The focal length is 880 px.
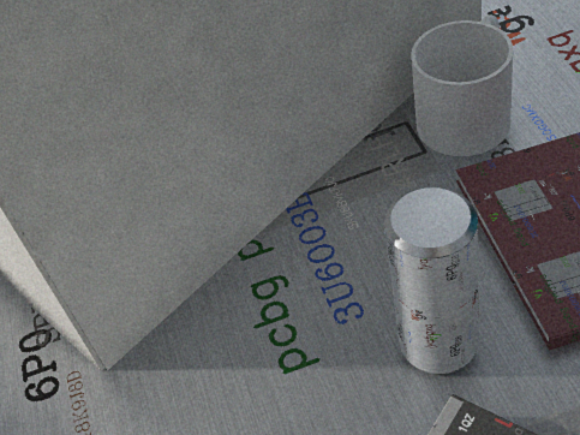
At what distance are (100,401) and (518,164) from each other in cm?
36.0

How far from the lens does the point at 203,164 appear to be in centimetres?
60.8

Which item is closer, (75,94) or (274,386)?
(75,94)

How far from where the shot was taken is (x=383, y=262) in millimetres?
658

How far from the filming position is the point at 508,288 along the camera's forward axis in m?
0.626

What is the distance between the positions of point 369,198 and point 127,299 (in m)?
0.210

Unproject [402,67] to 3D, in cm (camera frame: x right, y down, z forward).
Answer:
(9.5, -12.6, 74.2)

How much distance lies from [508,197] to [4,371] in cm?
39.9

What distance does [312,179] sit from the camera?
719mm

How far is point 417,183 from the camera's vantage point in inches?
27.72

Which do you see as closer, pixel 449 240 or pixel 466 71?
pixel 449 240

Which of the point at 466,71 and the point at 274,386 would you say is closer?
the point at 274,386

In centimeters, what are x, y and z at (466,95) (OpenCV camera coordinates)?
(13.3, -9.2, 66.5)

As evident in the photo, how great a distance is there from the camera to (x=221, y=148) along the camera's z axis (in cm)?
61.5

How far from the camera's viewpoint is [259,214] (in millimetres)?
686

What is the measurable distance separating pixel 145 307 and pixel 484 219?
257 mm

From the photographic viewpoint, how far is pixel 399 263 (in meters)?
0.511

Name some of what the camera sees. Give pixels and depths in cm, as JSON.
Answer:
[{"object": "mug", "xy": [462, 105], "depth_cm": 67.3}, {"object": "can", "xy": [435, 278], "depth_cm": 50.6}]
